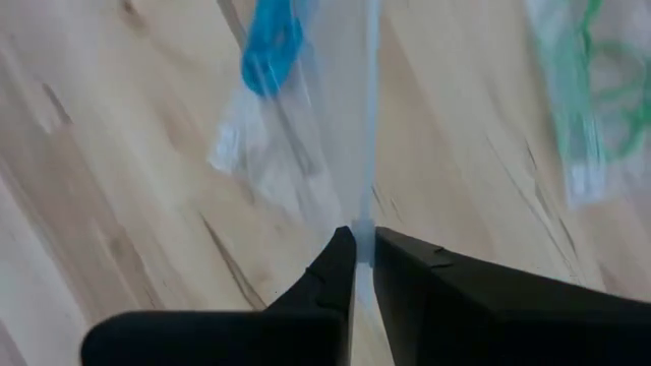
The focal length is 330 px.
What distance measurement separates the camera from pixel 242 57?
0.20 m

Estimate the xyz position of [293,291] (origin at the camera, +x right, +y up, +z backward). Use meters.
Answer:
(-0.007, -0.021, -0.066)

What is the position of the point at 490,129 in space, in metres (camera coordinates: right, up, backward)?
(0.099, 0.033, -0.198)

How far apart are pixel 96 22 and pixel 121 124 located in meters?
0.06

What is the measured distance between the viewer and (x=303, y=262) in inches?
8.11

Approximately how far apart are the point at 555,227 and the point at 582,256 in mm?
25

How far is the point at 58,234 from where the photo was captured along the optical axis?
0.679ft

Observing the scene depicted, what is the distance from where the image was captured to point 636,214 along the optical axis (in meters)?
0.20

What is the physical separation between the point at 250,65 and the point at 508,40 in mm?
155

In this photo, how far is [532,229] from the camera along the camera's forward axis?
20.1 cm

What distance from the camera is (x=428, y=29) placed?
19.5 centimetres

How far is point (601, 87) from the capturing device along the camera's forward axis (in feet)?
0.64

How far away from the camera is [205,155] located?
20.2 cm

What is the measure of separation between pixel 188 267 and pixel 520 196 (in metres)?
0.21
